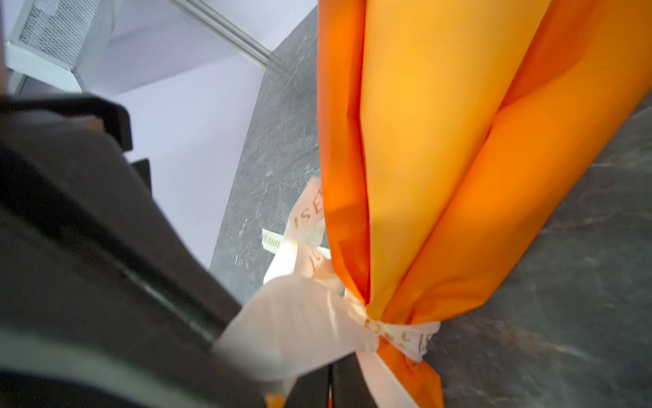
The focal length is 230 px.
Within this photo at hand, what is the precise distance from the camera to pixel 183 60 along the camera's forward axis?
54.9cm

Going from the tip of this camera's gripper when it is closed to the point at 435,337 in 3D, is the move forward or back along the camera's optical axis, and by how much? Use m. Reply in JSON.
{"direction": "forward", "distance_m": 0.045}

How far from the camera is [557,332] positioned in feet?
0.336

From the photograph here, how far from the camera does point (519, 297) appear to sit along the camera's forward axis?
11.5cm

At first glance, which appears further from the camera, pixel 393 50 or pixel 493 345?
pixel 493 345

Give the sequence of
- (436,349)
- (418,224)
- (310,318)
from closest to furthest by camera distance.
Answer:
(310,318)
(418,224)
(436,349)

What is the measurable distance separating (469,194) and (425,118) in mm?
34

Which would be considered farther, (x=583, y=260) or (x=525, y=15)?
(x=583, y=260)

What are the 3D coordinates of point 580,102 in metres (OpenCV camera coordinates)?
(0.083, -0.029, 0.075)

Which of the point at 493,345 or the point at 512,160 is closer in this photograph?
the point at 512,160

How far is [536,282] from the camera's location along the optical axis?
0.111 meters

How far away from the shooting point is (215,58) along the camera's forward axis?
0.586 m

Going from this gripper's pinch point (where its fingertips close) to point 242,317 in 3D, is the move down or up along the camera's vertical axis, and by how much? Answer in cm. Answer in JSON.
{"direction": "up", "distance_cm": 2.3}

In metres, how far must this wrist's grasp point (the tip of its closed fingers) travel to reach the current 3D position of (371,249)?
0.038

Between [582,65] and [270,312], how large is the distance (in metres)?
0.121

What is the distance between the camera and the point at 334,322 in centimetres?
7.7

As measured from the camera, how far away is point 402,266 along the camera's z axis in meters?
0.106

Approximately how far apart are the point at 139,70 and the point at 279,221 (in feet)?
1.617

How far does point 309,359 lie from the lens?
6.4 centimetres

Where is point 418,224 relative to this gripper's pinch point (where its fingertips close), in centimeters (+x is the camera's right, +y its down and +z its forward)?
(4.0, -3.9, 0.6)

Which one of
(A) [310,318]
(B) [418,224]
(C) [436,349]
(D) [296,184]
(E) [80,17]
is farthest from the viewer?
(E) [80,17]

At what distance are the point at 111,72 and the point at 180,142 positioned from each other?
176mm

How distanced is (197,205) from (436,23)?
606 mm

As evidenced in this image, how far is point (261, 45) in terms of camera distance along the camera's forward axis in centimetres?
61.3

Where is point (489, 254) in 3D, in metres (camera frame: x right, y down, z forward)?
(0.066, 0.022, 0.094)

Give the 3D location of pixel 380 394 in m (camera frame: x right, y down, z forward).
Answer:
(0.016, 0.060, 0.074)

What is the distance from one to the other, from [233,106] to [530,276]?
66.0cm
